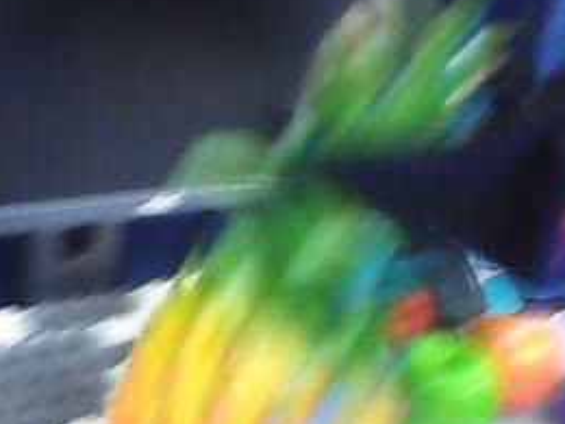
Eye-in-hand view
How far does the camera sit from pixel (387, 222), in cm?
30.7 centimeters
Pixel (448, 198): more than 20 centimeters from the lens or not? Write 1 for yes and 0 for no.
1
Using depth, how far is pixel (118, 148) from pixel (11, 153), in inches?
2.4 inches
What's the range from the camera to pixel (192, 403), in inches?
12.6 inches
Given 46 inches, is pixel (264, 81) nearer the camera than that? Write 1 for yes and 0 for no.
1
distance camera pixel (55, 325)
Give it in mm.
655 millimeters
